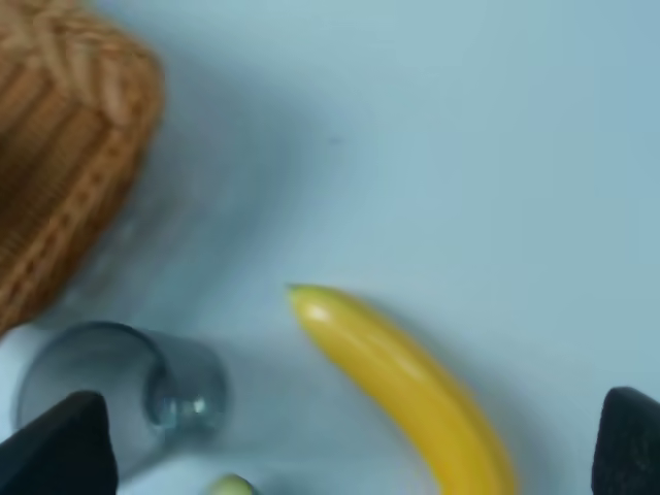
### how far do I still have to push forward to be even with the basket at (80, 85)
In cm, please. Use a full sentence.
Counting only the direction the gripper points, the basket is ahead of the jaw tips by 27.0 cm.

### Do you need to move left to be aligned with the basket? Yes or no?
yes

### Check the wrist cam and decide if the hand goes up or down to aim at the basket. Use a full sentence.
To line up on the basket, the camera view shows the gripper should go up.

